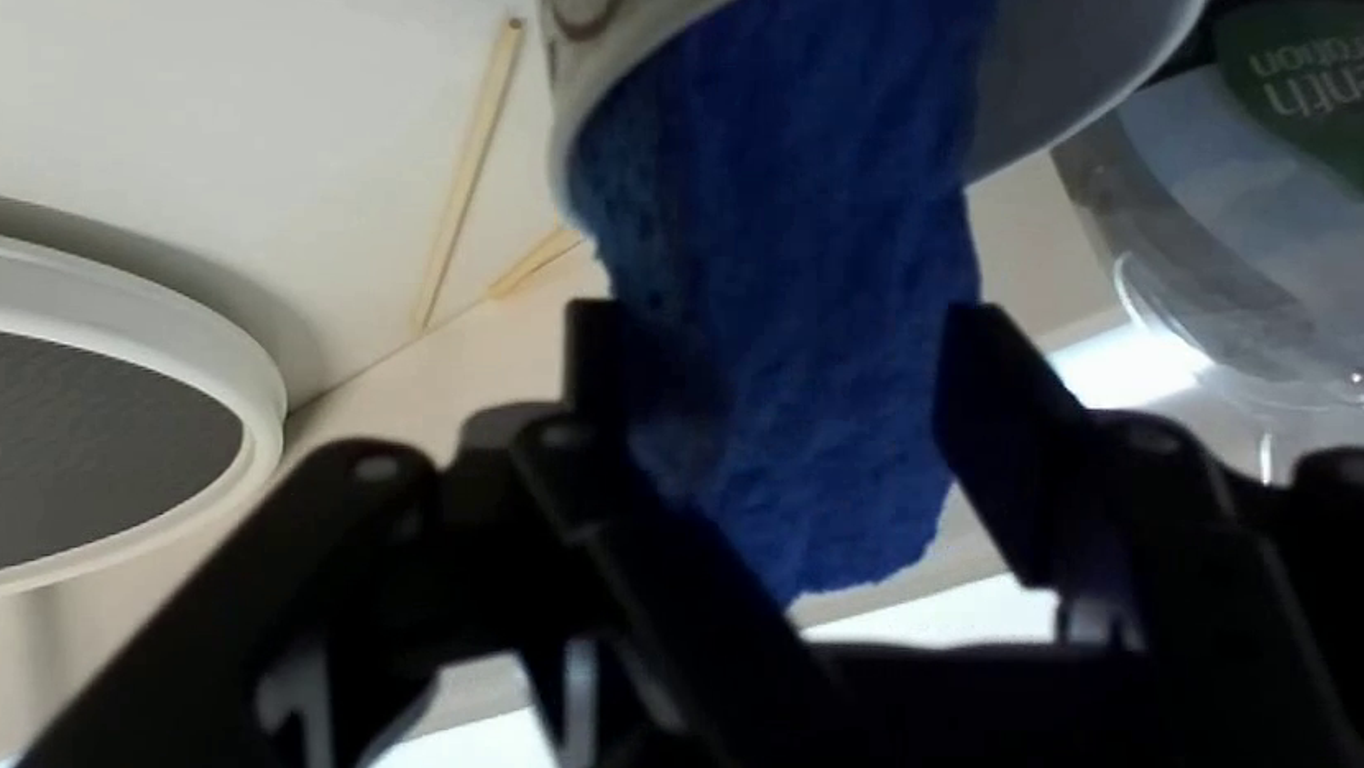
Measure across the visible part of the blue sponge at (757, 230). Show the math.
Actual size ~ 5.6 cm
Endpoints: (572, 201), (975, 266)
Size in the image = sqrt((975 - 572)**2 + (266 - 201)**2) = 408 px
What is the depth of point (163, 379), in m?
0.443
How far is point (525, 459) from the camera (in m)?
0.121
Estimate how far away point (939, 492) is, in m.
0.176
